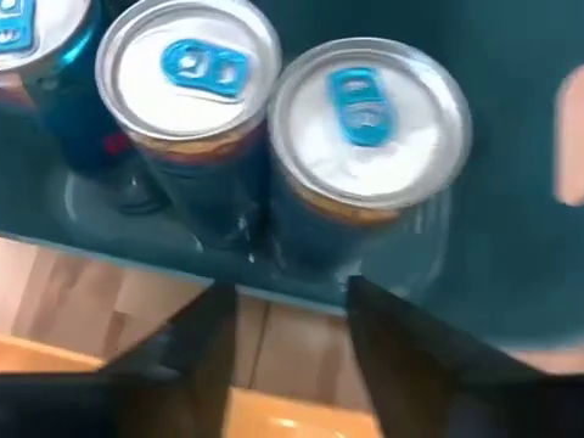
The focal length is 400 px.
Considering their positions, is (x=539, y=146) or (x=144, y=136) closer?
(x=144, y=136)

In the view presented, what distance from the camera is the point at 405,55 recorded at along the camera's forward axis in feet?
0.367

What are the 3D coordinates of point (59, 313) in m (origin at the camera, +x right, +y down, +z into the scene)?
(-0.134, 0.054, 0.214)

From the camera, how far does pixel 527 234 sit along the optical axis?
0.179m

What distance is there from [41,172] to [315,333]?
0.179 m

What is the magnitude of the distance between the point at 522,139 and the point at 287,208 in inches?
5.67

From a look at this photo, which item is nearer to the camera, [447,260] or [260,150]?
[260,150]

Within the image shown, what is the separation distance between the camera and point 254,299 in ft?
0.733

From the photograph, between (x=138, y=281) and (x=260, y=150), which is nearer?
(x=260, y=150)

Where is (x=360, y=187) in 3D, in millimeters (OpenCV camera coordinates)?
(17, -8, 101)

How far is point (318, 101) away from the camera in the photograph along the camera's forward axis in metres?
0.108

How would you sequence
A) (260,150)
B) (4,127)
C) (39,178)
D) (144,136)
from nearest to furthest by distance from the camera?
(144,136) < (260,150) < (4,127) < (39,178)

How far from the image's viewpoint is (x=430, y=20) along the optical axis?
0.722 ft

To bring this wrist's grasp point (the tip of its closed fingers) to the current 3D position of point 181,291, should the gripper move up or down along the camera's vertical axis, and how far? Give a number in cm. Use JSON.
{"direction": "down", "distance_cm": 2.2}

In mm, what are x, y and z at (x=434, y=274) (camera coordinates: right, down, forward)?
(81, 32, 231)

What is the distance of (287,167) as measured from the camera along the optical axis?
10.2 cm

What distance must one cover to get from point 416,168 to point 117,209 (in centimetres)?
18.3

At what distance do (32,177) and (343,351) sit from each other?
0.642 ft

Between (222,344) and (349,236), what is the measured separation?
0.061 meters

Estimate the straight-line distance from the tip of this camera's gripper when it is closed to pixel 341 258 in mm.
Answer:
60

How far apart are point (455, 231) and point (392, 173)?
0.493 feet

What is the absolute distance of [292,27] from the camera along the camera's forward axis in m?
0.243

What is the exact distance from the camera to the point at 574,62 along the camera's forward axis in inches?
7.13

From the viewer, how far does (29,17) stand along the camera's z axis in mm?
113

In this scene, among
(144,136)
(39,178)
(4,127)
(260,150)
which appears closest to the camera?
(144,136)

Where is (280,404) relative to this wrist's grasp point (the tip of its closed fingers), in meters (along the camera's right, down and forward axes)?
(-0.005, 0.047, 0.032)

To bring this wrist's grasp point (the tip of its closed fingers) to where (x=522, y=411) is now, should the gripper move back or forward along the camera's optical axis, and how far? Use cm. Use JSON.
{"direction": "back", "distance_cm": 6.2}
